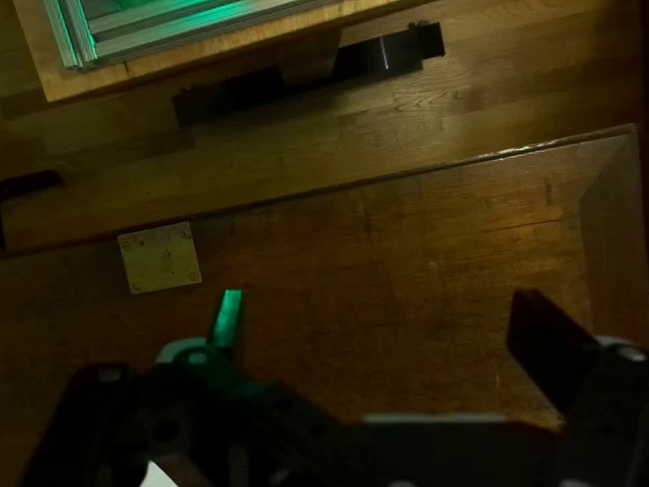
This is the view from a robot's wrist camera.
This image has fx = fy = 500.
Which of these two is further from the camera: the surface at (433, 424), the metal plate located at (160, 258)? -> Probably the metal plate located at (160, 258).
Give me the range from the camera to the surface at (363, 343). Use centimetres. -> The surface at (363, 343) sits about 53.3 centimetres away.
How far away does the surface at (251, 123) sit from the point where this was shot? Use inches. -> 53.8 inches, roughly.
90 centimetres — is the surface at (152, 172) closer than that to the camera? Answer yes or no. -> no
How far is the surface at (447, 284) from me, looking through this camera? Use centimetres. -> It's roughly 52.6 centimetres from the lens.
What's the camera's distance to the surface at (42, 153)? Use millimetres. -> Estimated at 1386 millimetres.
